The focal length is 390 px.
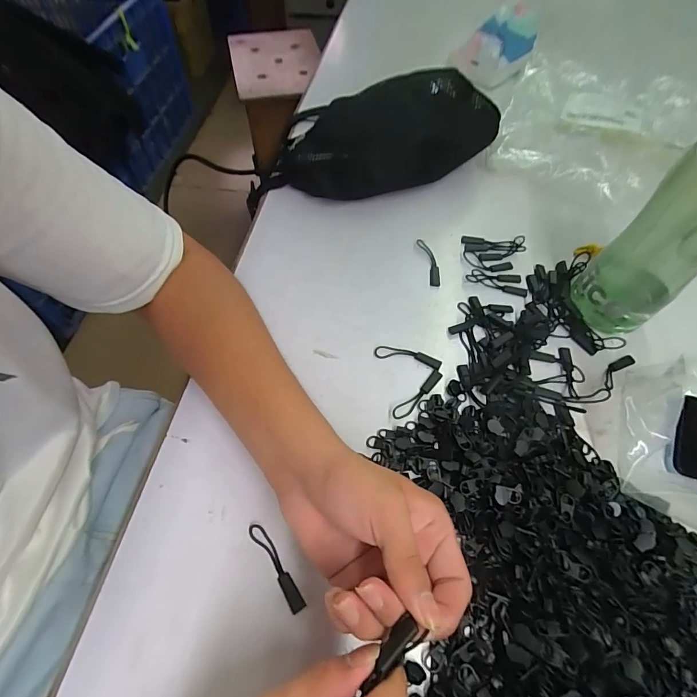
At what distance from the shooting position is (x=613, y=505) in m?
0.28

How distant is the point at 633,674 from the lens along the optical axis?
0.23 metres

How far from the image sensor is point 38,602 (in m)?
0.28

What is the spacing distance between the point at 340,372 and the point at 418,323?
0.09m

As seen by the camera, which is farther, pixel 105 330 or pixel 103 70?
pixel 103 70

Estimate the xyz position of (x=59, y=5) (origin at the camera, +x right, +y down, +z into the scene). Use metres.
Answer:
(-1.013, -1.201, 1.366)

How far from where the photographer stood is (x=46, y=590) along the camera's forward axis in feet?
0.94

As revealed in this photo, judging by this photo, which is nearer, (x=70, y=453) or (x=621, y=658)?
(x=621, y=658)

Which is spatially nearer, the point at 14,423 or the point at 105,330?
the point at 14,423

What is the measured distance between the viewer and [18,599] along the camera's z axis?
10.94 inches

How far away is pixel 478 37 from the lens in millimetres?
554

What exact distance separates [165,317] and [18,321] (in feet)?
0.29

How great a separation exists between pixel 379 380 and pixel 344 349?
0.144ft

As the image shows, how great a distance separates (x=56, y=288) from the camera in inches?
10.06

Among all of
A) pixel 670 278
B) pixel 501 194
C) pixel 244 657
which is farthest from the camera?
pixel 501 194

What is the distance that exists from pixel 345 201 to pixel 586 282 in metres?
0.26

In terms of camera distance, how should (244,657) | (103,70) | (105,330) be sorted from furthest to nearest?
(103,70), (105,330), (244,657)

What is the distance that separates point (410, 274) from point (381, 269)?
3.0cm

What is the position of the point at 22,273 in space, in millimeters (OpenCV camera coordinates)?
(-192, -44, 230)

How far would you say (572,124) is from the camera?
50.2 cm

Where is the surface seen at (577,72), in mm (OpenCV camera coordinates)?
(328, -395, 558)

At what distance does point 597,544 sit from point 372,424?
17.8 cm

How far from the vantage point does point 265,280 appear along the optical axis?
394mm
